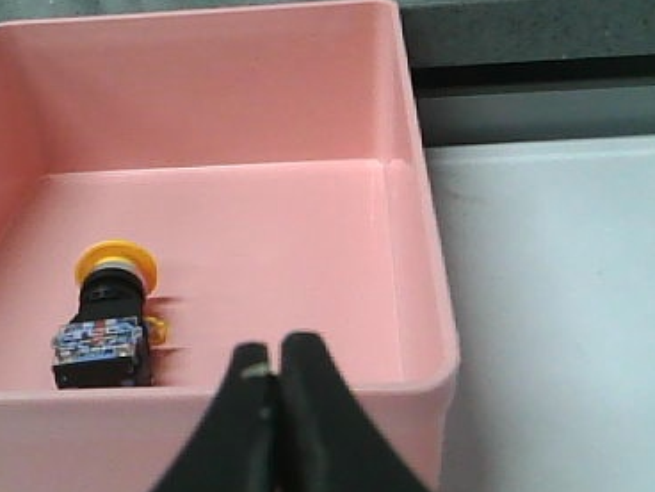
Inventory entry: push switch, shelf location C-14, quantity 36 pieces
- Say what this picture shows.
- A gripper is held by a pink bin that has a black part with a yellow top inside it.
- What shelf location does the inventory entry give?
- Shelf location C-14
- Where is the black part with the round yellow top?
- It is inside the pink bin, on the left side.
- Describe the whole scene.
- An open pink bin takes up most of the left of the view, and a black part with a round yellow top and a blue patterned section lies inside it. Dark gripper fingers reach in from the bottom edge. To the right is a pale, smooth surface, with a dark grey band along the top.
- Straight-line distance, the button at (109, 319) to the point at (4, 211), in inches? No need to be exact.
- I'd say 7 inches.
